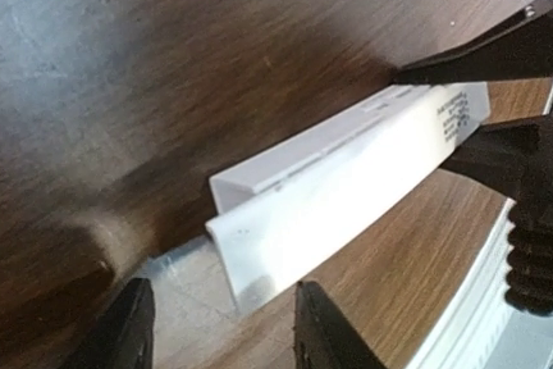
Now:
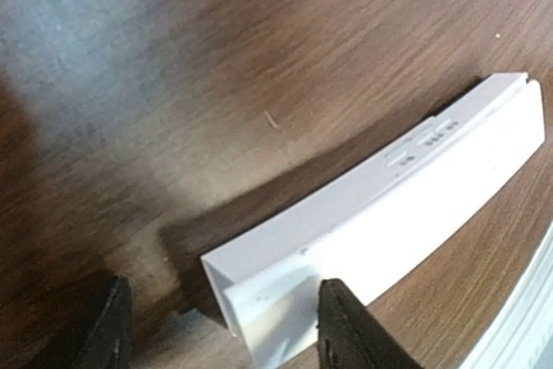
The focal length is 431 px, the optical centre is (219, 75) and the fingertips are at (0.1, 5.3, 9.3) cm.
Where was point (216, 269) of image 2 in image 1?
[228, 182]
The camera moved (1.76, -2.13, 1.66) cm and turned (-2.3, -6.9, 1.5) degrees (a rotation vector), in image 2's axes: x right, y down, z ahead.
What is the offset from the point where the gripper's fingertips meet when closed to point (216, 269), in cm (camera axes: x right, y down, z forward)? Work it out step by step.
In image 1: (228, 182)
Lens distortion: too large to triangulate
Depth by eye ≈ 9.6 cm
Right of the camera ≈ -0.1 cm
Down from the camera ≈ 4.6 cm
Offset = (right, down, depth) - fingertips = (-0.1, 4.6, 9.6) - (0.1, 5.3, 9.3) = (-0.2, -0.7, 0.3) cm
Between the fingers? maybe
